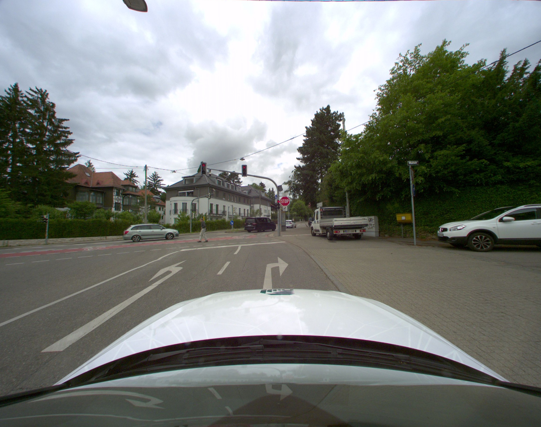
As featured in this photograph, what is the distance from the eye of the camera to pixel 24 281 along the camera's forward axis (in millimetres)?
5583

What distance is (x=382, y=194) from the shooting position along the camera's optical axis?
13.4m

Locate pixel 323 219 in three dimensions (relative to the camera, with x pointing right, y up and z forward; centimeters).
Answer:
(328, -46, 1341)

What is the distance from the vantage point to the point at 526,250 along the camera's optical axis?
6846mm

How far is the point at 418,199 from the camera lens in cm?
1178

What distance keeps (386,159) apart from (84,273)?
44.4ft

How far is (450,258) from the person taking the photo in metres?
6.24

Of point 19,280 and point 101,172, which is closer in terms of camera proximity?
point 19,280

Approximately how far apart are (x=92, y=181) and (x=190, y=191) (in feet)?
84.8

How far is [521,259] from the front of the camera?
572 cm

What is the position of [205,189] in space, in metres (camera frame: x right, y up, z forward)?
(-14.85, 4.99, 43.97)

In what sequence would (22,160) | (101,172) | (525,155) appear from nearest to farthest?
(525,155)
(22,160)
(101,172)

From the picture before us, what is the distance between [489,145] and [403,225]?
5.37m

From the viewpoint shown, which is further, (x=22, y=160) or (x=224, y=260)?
(x=22, y=160)

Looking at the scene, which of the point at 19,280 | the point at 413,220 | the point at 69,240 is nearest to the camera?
the point at 19,280

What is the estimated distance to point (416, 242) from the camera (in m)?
9.49

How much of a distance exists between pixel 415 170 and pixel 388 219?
3.71m

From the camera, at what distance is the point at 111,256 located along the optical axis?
9.35 m

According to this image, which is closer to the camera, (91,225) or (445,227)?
(445,227)

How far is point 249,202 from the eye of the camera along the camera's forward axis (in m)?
62.7

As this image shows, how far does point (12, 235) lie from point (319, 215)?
107ft

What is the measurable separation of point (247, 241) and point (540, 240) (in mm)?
12548

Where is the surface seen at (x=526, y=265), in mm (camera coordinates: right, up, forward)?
(6459, -1349, 5178)
